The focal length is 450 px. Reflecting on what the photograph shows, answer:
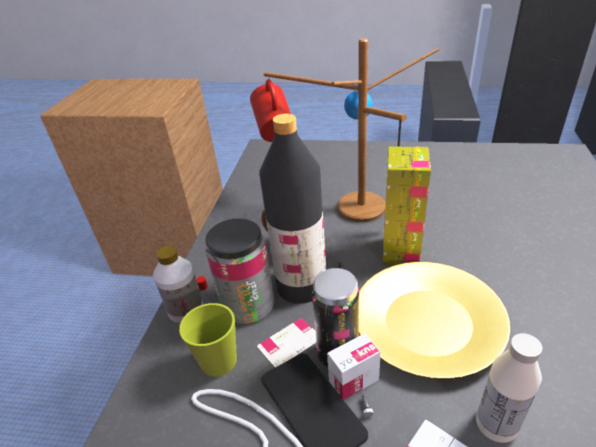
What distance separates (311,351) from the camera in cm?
67.9

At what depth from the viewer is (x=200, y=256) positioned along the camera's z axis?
87.8 centimetres

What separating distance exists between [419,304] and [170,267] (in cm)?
39.9

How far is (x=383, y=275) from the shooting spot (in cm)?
76.6

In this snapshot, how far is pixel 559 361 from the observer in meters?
0.629

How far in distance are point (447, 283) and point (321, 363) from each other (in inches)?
10.27

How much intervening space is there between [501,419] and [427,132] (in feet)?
4.930

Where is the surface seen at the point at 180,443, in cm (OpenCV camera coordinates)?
(-15.2, 28.4, 58.2)

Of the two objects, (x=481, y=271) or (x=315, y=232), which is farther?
(x=481, y=271)

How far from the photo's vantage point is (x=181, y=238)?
190.0 centimetres

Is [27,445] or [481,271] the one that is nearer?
[481,271]

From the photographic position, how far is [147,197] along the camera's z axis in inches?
70.71

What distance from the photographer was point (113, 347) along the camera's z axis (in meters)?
1.768

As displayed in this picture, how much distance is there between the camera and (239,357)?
68.1 cm

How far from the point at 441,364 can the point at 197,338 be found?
354mm

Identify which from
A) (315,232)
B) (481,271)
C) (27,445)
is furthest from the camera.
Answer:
(27,445)

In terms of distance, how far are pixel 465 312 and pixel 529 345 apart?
0.790ft

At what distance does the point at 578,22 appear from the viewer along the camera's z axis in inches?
75.14

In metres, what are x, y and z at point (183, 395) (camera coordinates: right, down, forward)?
(-0.161, 0.242, 0.638)

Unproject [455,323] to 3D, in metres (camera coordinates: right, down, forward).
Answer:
(0.245, 0.156, 0.692)

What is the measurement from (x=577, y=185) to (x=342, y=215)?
52.2cm

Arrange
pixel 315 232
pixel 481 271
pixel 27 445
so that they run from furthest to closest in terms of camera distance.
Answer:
pixel 27 445
pixel 481 271
pixel 315 232
